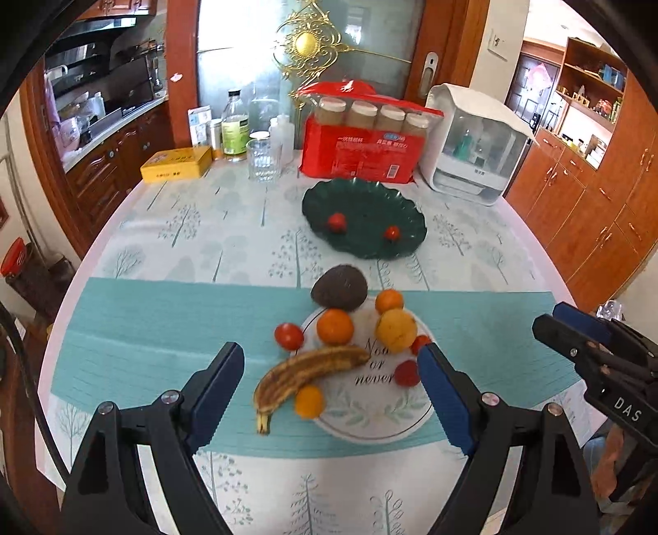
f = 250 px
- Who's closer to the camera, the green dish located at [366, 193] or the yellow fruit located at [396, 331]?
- The yellow fruit is in front.
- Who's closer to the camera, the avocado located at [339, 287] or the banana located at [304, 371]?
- The banana is in front.
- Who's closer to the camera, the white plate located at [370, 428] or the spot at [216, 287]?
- The white plate located at [370, 428] is in front.
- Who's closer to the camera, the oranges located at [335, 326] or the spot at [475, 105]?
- The oranges located at [335, 326] is in front.
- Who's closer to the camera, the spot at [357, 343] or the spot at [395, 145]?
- The spot at [357, 343] is in front.
